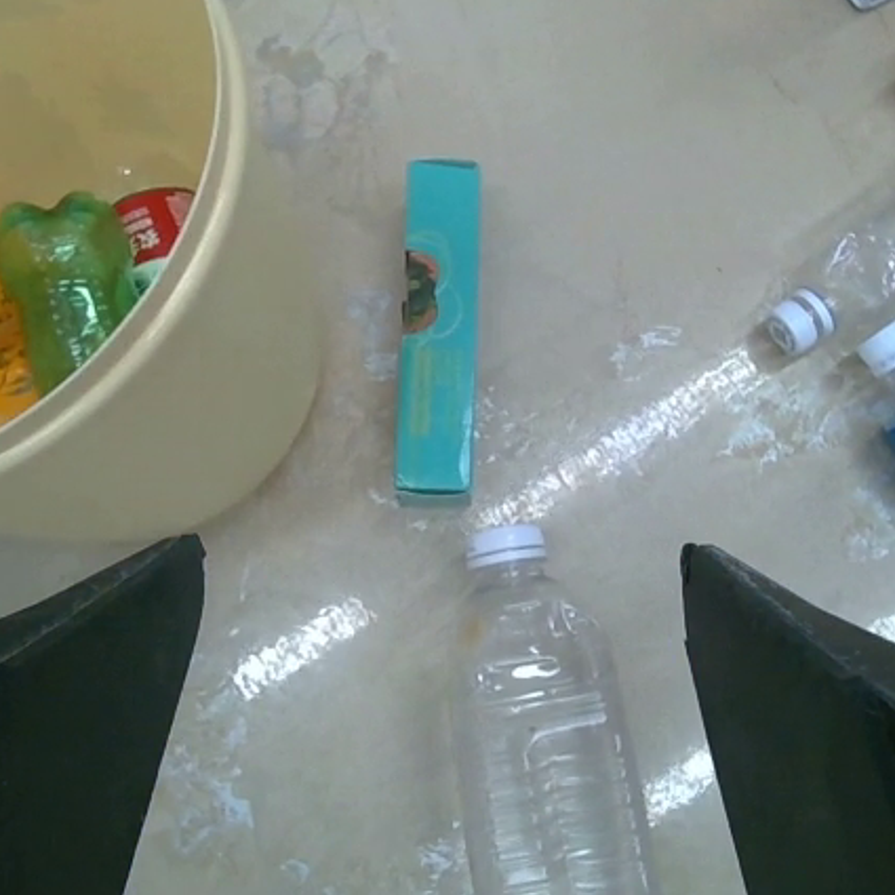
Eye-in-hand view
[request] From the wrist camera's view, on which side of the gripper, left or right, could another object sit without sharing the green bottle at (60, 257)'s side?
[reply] Right
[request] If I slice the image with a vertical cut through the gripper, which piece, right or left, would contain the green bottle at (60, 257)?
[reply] Left
